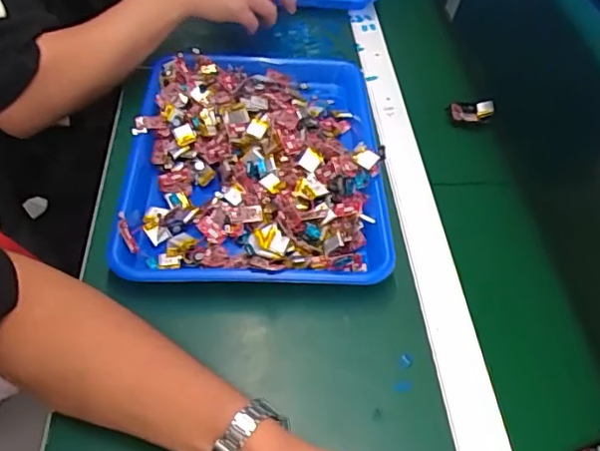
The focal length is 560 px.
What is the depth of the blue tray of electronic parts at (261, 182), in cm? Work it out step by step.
Edge pixels: (108, 245), (394, 245)
Real size ≈ 29.8 cm
Apparent size = 394 - 108 = 286 px
Depth = focal length · real size / apparent size = 560 · 29.8 / 286 = 58.3 cm
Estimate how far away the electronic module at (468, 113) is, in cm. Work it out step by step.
Edge pixels: (448, 113), (494, 110)
Real size ≈ 5.6 cm
Apparent size = √((494 - 448)² + (113 - 110)²) = 46 px
Depth = focal length · real size / apparent size = 560 · 5.6 / 46 = 68.2 cm
